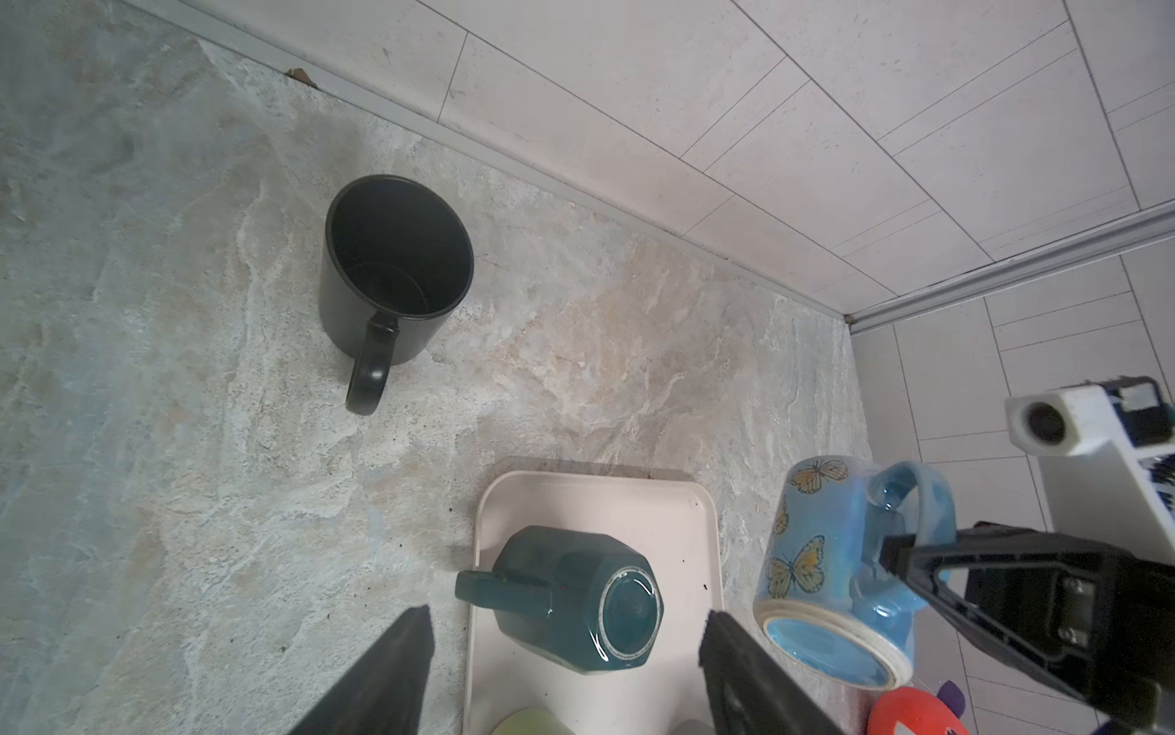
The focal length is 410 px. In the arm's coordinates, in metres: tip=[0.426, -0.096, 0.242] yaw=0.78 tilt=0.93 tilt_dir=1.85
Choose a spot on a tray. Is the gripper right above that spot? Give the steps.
Tray: at (658, 514)
Where the gripper would land: (379, 568)
Offset right in the picture ≈ 0.256 m
Offset up in the picture ≈ 0.035 m
Picture right, in the arm's axes = (cos(yaw), sin(yaw)) = (cos(0.78), sin(0.78)) = (0.711, 0.703)
Picture up, in the arm's axes = (-sin(yaw), cos(yaw)) = (-0.703, 0.711)
Move = offset right · picture right + offset up · picture up = 0.256 · (0.711, 0.703) + 0.035 · (-0.703, 0.711) = (0.157, 0.205) m
Goal = tip + move = (0.426, -0.096) + (0.157, 0.205) = (0.583, 0.109) m
Distance to move = √(0.157² + 0.205²) = 0.258 m
Lined up (within 0.02 m)? 0.258 ≥ 0.02, so no
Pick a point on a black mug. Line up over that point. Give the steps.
Black mug: at (373, 304)
Where the gripper would land: (379, 568)
Offset right in the picture ≈ -0.036 m
Offset up in the picture ≈ 0.127 m
Picture right, in the arm's axes = (cos(yaw), sin(yaw)) = (cos(0.78), sin(0.78)) = (0.711, 0.703)
Picture up, in the arm's axes = (-sin(yaw), cos(yaw)) = (-0.703, 0.711)
Move = offset right · picture right + offset up · picture up = -0.036 · (0.711, 0.703) + 0.127 · (-0.703, 0.711) = (-0.115, 0.065) m
Goal = tip + move = (0.426, -0.096) + (-0.115, 0.065) = (0.311, -0.031) m
Distance to move = √((-0.115)² + 0.065²) = 0.132 m
Lined up already (within 0.02 m)? 0.132 ≥ 0.02, so no
